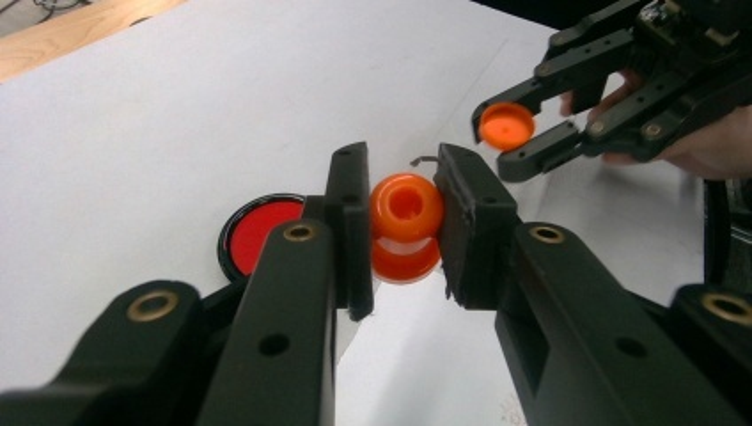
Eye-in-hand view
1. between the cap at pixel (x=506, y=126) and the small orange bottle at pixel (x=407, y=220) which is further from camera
the cap
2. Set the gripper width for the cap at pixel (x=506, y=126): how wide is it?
2.8 cm
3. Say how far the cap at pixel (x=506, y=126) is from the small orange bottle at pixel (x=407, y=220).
12.1 cm
